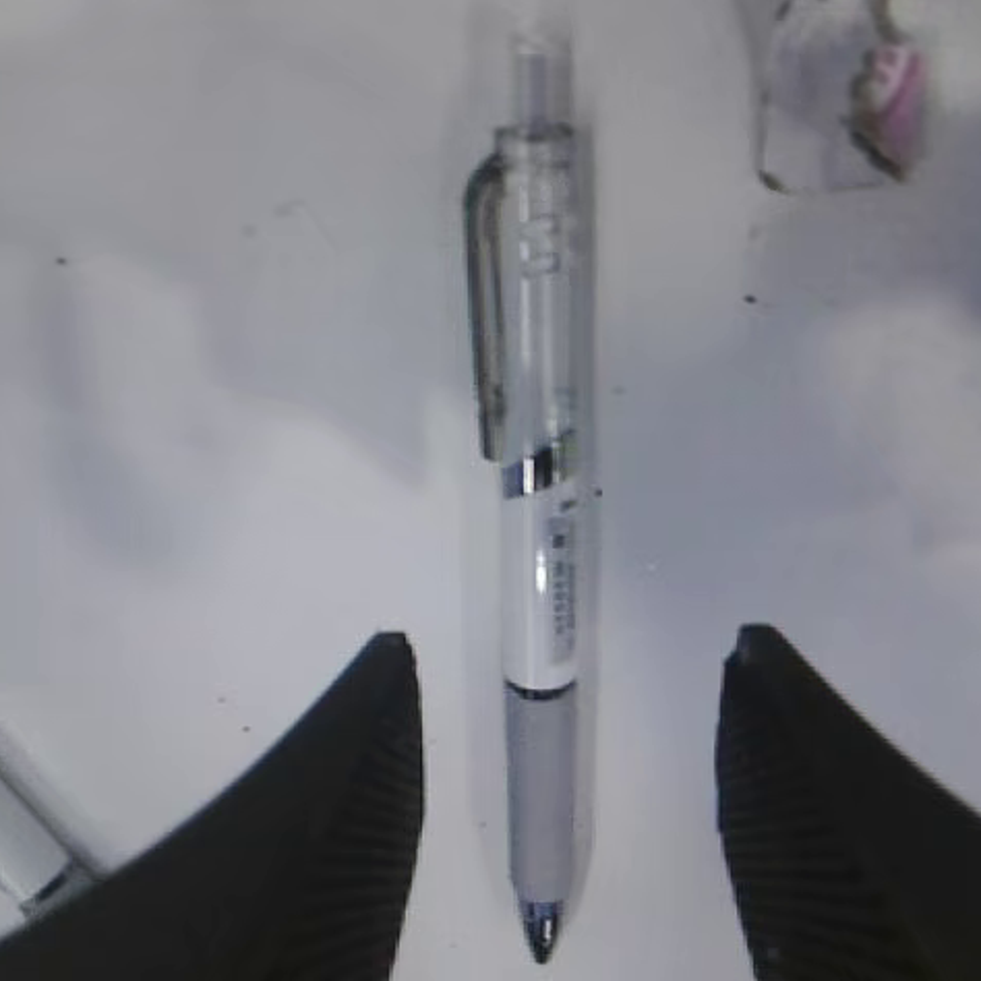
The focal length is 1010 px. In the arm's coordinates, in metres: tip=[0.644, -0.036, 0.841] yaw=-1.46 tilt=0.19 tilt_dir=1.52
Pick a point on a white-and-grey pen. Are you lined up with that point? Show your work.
White-and-grey pen: pixel (539, 508)
Spot straight below the gripper: (604, 512)
Error right in the picture ~ -0.009 m
Error up in the picture ~ 0.003 m
Picture right, in the arm's axes = (cos(yaw), sin(yaw)) = (cos(-1.46), sin(-1.46)) = (0.111, -0.994)
Picture up, in the arm's axes = (-sin(yaw), cos(yaw)) = (0.994, 0.111)
Move = error right * picture right + error up * picture up = -0.009 * (0.111, -0.994) + 0.003 * (0.994, 0.111) = (0.002, 0.009) m
Goal = tip + move = (0.644, -0.036) + (0.002, 0.009) = (0.646, -0.027) m
Distance to move = sqrt(0.002**2 + 0.009**2) = 0.009 m
Lined up (within 0.02 m)? 0.009 < 0.02, so yes
